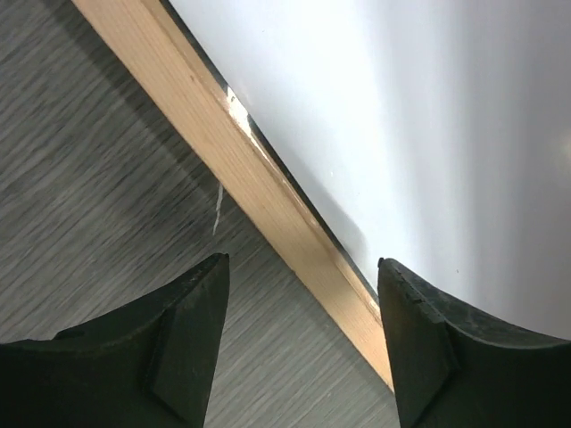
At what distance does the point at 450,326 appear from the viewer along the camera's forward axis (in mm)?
75

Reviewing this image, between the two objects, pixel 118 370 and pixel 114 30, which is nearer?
pixel 118 370

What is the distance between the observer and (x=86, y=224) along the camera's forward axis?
141 mm

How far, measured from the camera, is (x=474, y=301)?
0.198 metres

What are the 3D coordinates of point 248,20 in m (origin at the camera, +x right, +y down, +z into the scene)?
(-0.012, -0.064, 0.129)

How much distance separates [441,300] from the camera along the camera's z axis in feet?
0.308

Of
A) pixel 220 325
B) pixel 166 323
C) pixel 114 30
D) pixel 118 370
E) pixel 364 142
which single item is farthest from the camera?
pixel 364 142

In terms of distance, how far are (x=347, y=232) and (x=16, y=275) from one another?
0.125 m

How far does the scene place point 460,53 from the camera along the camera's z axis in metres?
0.153

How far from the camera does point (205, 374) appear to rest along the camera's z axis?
0.114 metres

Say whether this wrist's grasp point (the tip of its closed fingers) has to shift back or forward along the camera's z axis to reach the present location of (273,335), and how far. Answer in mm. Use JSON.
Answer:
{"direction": "forward", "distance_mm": 26}

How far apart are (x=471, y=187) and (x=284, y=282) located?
0.318 feet

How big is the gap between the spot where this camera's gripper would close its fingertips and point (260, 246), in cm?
2.0

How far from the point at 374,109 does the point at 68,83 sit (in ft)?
0.349

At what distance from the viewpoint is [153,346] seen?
7.7cm

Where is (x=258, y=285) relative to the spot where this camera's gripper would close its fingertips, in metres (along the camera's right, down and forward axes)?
(-0.018, 0.012, 0.016)

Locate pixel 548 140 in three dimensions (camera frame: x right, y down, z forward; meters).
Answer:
(0.127, -0.036, 0.178)

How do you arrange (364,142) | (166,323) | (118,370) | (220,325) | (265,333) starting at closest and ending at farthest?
(118,370), (166,323), (220,325), (364,142), (265,333)

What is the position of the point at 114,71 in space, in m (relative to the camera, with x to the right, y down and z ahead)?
(-0.055, -0.046, 0.127)

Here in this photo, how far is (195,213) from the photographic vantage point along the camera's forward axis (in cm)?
14.9

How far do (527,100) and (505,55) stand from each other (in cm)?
2.5

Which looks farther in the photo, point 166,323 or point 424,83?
point 424,83

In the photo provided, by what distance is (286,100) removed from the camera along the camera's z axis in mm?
141

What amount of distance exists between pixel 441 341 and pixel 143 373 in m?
0.057

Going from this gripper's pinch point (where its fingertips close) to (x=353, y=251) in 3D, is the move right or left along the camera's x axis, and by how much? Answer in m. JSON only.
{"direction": "right", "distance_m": 0.024}

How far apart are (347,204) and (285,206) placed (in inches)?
1.35
